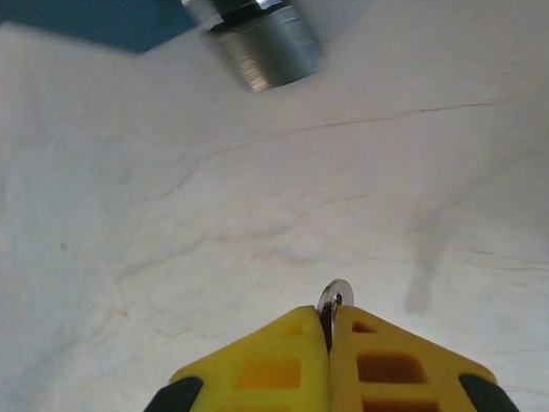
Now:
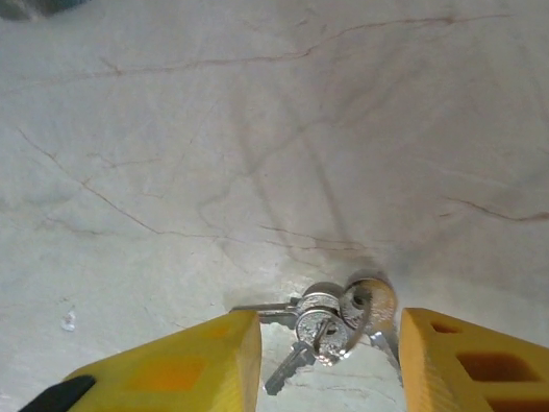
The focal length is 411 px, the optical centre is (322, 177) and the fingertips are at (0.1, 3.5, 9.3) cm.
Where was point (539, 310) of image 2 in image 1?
out of view
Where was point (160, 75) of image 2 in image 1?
[374, 124]
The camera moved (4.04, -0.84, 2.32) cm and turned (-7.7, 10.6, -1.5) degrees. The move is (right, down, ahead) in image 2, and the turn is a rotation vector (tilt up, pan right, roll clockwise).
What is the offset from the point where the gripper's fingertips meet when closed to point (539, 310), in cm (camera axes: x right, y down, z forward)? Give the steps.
In image 1: out of view, so can't triangulate
Estimated depth ≈ 10.7 cm
Right of the camera = (x − centre x) × depth ÷ focal length = (539 − 322) × 10.7 ÷ 411 = 5.6 cm
Down from the camera = (y − centre y) × depth ÷ focal length = (310 − 177) × 10.7 ÷ 411 = 3.5 cm
Offset = (right, down, depth) − fingertips = (5.6, 3.5, 10.7) − (0.1, 3.5, 9.3) = (5.5, 0.0, 1.4) cm
Between the fingers? no
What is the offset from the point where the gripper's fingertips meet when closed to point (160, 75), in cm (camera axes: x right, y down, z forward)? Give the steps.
In image 1: (374, 124)
Lens distortion: small
Corrected for the turn = (374, 124) rotated by (7.7, -10.6, 1.5) degrees = (300, 67)
Disparity in x = 300 − 160 = 140 px
Pixels from centre = 300 − 322 = -22 px
Depth = (focal length × move right − pixels from centre × move ahead) ÷ disparity = (411 × 4.04 − (-22) × 2.32) ÷ 140 = (1660.44 − (-51.04)) ÷ 140 = 1711.48 ÷ 140 = 12.2 cm
Right of the camera = (x − centre x) × depth ÷ focal length = (160 − 322) × 12.2 ÷ 411 = -4.8 cm
Down from the camera = (y − centre y) × depth ÷ focal length = (75 − 177) × 12.2 ÷ 411 = -3.0 cm
Offset = (right, down, depth) − fingertips = (-4.8, -3.0, 12.2) − (0.1, 3.5, 9.3) = (-4.9, -6.5, 2.9) cm
Between the fingers? no
